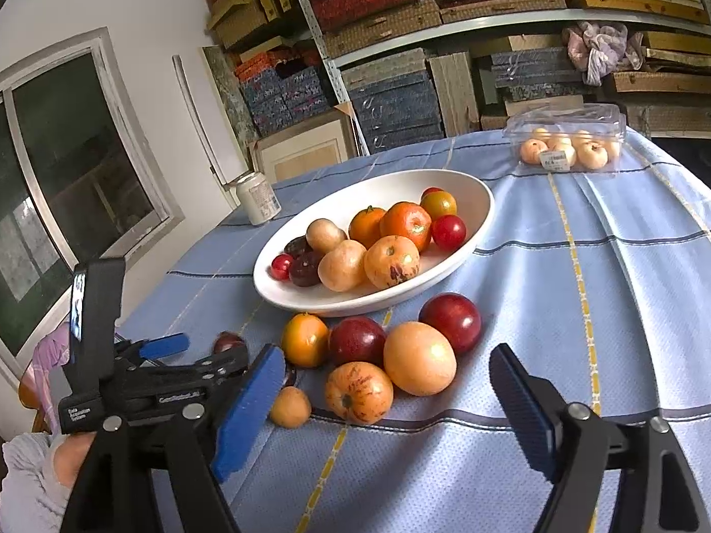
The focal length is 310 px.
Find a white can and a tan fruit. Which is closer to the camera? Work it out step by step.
White can: at (253, 191), depth: about 50.5 cm
Tan fruit: at (341, 271), depth: about 25.1 cm
Depths: 25.1 < 50.5
Closer: tan fruit
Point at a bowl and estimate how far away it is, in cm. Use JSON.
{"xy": [400, 186], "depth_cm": 40.4}
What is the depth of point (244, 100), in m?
1.50
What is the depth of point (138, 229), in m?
1.13
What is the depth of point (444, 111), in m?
1.25
